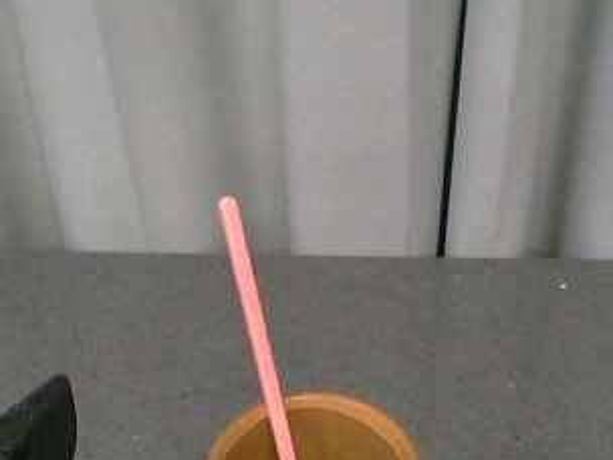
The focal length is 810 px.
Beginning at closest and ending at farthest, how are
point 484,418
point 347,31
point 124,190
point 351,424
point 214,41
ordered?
point 351,424 < point 484,418 < point 347,31 < point 214,41 < point 124,190

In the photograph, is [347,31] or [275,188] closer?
[347,31]

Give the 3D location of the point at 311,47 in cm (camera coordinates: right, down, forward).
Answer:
(0.4, -13.2, 57.9)

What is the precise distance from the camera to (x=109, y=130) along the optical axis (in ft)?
2.032

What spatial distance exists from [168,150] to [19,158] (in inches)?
5.87

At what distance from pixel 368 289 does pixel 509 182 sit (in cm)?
13.9

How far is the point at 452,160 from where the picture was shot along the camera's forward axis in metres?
0.638

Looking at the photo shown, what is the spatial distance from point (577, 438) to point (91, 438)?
0.296m

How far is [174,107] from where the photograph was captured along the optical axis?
616 millimetres

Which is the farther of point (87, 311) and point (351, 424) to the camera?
point (87, 311)

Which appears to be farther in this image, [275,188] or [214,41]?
[275,188]

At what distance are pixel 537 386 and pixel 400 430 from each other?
0.794 ft

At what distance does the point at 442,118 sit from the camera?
62.4 cm

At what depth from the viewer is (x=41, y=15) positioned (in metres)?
0.579

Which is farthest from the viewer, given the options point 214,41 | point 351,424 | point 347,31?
point 214,41

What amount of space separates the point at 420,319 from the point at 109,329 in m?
0.227

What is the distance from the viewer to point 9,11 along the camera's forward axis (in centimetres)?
61.0

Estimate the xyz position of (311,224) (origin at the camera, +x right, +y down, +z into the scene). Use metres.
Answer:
(0.004, -0.004, 0.663)

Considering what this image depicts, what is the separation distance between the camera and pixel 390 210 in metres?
0.643

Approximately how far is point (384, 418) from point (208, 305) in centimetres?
31.1

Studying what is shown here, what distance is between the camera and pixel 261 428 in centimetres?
32.6

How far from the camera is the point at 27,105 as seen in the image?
2.176ft

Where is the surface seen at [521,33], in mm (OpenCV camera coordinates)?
(151, -138, 558)
